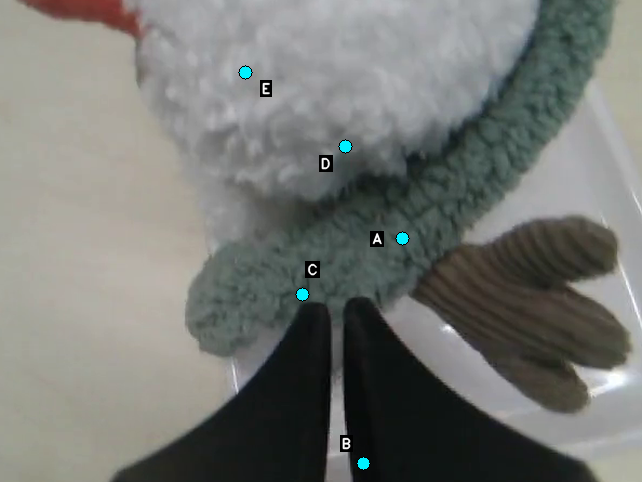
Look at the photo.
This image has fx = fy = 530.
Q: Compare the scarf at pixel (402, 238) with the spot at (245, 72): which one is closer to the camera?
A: the spot at (245, 72)
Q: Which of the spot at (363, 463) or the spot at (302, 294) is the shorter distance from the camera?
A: the spot at (363, 463)
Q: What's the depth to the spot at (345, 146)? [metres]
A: 0.108 meters
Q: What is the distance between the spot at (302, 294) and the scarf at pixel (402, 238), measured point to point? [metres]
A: 0.032 meters
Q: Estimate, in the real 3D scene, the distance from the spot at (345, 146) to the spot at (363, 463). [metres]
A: 0.058 meters
